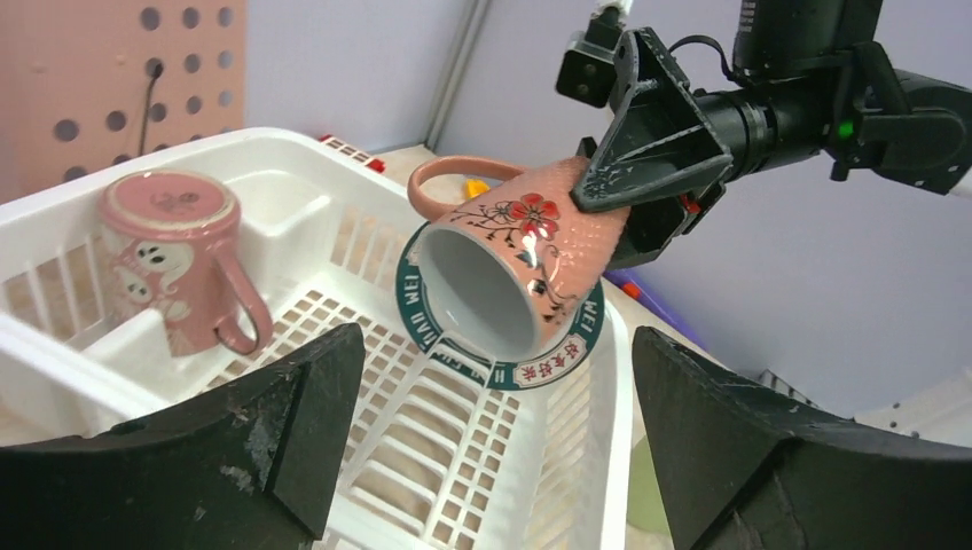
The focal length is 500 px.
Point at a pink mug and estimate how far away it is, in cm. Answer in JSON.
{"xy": [166, 209], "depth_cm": 33.1}
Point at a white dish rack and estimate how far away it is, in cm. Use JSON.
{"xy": [484, 469], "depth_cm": 44.9}
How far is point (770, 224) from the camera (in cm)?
72.3
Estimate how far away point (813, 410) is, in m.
0.085
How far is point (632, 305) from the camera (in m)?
0.787
